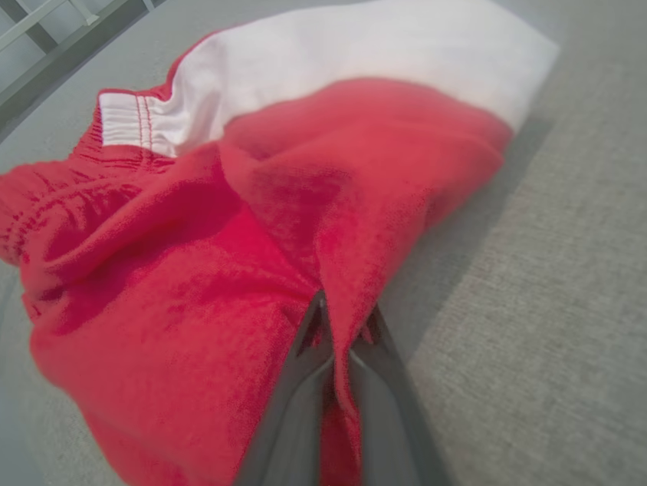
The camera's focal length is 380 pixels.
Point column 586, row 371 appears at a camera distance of 3.3 inches.
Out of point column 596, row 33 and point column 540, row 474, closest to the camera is point column 540, row 474.
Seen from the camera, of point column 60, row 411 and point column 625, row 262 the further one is point column 60, row 411.
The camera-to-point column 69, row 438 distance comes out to 6.1 inches.
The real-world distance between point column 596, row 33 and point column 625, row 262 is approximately 3.9 inches.
